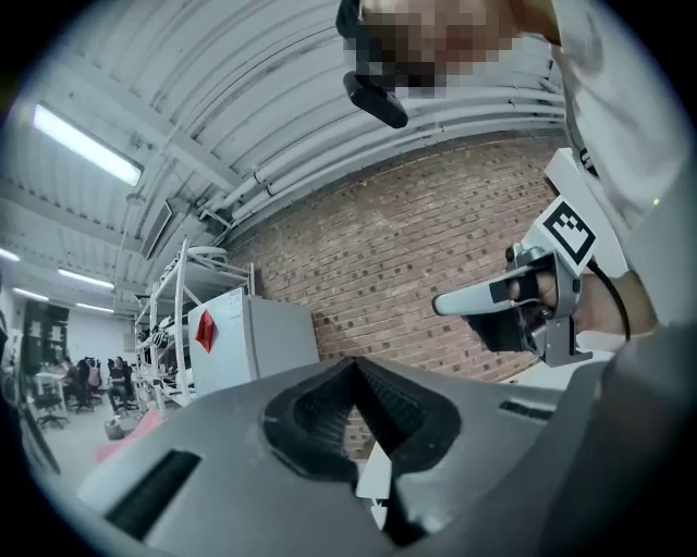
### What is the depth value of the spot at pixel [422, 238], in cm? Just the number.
100.2

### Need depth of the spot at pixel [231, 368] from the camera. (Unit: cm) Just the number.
51.4

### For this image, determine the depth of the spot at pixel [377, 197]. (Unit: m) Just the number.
1.181

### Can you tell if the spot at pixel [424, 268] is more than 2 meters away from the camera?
No

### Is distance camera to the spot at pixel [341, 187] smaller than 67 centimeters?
No

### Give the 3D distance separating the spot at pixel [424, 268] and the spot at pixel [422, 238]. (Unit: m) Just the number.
0.199

